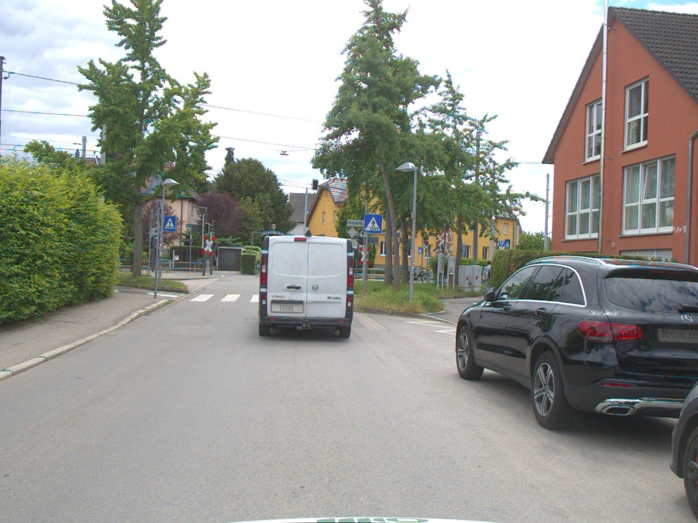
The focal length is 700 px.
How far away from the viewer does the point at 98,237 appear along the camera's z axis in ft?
60.7

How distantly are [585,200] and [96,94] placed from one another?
20190 millimetres

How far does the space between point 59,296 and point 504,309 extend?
1169 centimetres

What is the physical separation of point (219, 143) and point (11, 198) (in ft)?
65.0

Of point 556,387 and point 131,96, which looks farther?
point 131,96

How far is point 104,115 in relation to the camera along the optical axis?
96.6 ft

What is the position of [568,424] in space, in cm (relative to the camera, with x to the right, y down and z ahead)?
(208, 147, 673)

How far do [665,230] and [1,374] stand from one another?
1918 cm

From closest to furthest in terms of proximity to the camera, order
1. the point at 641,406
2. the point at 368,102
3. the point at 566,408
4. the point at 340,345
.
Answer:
the point at 641,406, the point at 566,408, the point at 340,345, the point at 368,102

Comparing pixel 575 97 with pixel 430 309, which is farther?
pixel 575 97

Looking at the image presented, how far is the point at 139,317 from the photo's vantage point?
17.2m

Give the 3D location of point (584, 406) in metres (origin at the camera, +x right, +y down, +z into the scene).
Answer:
(2.14, 1.25, 6.43)

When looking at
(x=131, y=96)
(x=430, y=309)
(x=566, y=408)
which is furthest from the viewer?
(x=131, y=96)

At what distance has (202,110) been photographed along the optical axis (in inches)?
1314

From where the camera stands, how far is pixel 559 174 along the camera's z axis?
28843 millimetres

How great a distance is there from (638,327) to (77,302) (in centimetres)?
1529

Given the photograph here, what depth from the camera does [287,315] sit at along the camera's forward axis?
516 inches

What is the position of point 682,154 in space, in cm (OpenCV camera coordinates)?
(978, -299, 2080)

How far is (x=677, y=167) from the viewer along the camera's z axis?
2095cm

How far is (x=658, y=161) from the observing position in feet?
73.5

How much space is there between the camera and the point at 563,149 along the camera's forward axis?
28.5m

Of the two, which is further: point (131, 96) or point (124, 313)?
point (131, 96)

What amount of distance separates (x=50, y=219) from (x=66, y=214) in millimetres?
2616
